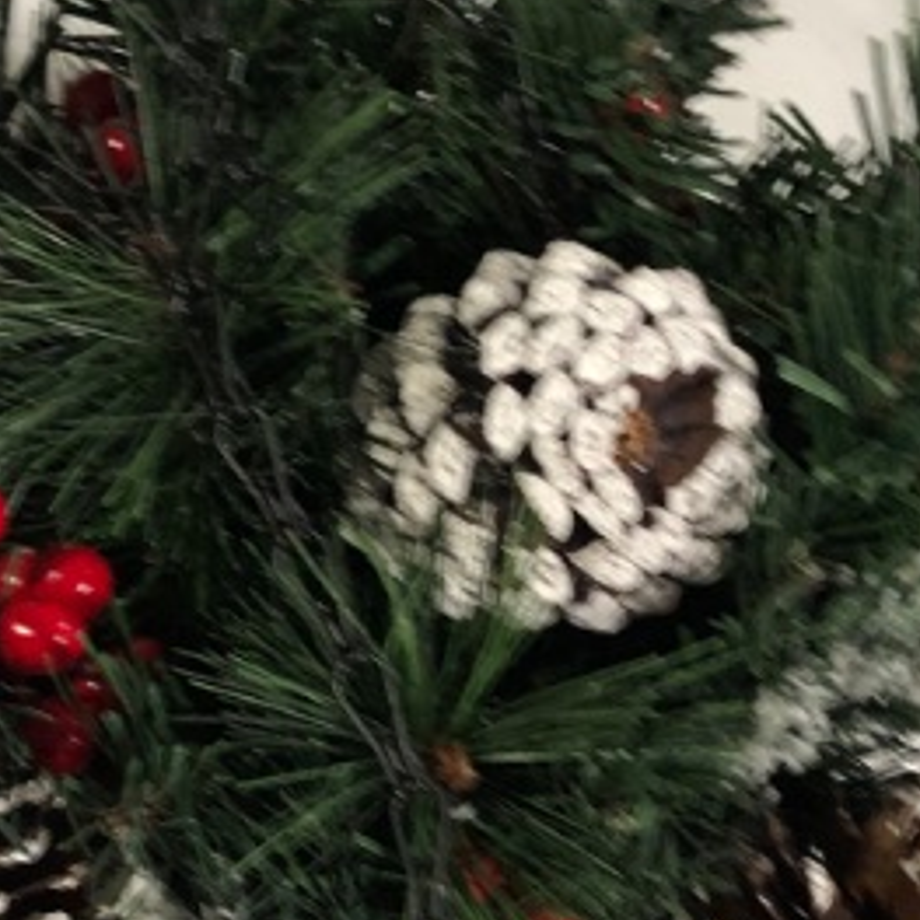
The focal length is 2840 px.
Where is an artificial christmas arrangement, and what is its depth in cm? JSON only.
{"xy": [372, 610], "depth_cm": 39.7}
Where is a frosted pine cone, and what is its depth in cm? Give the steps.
Position in the image: (564, 435)
Edges: (358, 407), (757, 466)
Apparent size = sqrt((757 - 358)^2 + (466 - 407)^2) = 403 px
Real size: about 5.3 cm
Depth = focal length * real size / apparent size = 2840 * 5.3 / 403 = 37.3 cm
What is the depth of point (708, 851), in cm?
40.6
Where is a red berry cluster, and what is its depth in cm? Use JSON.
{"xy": [1, 603], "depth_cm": 40.4}
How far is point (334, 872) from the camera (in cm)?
38.5
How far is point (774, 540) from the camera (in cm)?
38.2
